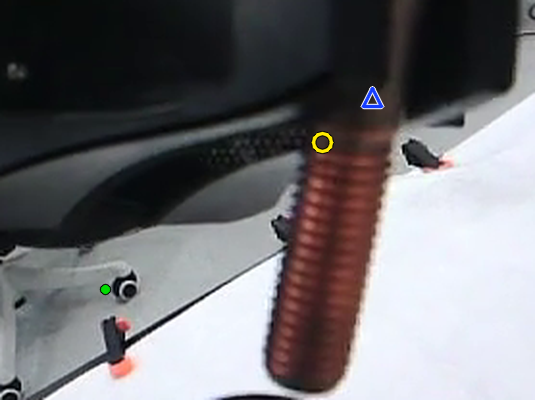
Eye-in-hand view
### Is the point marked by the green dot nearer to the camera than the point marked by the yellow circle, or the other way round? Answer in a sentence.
In the comparison between the point marked by the yellow circle and the point marked by the green dot, the closer to the camera is the point marked by the yellow circle.

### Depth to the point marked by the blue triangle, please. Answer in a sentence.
In camera coordinates, the point marked by the blue triangle has a depth of 0.092 m.

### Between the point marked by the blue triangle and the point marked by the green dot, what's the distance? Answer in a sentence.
distance from the point marked by the blue triangle to the point marked by the green dot is roughly 2.400 m

